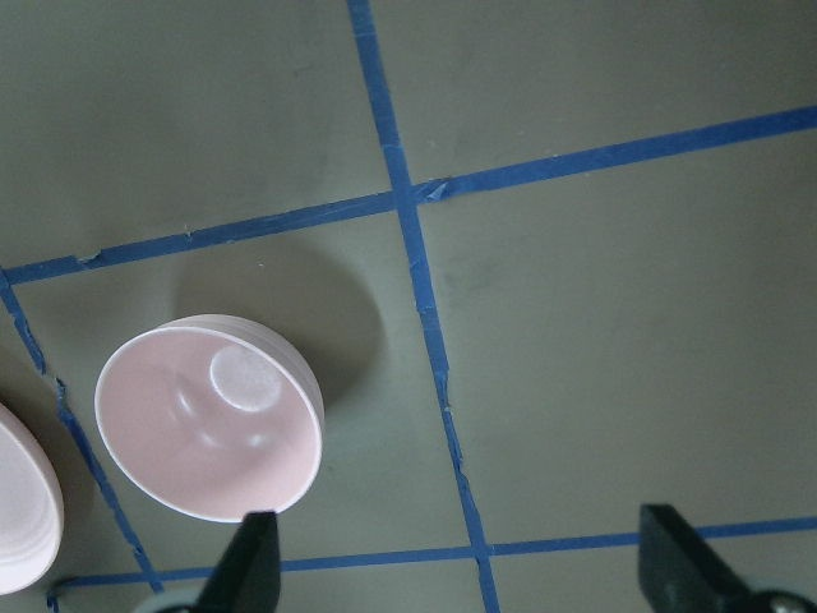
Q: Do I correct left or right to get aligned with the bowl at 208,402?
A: Left
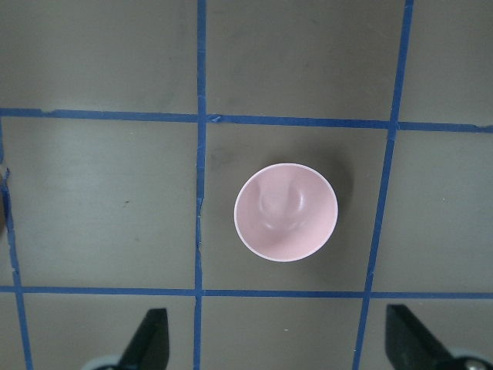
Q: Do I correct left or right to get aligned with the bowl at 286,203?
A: Right
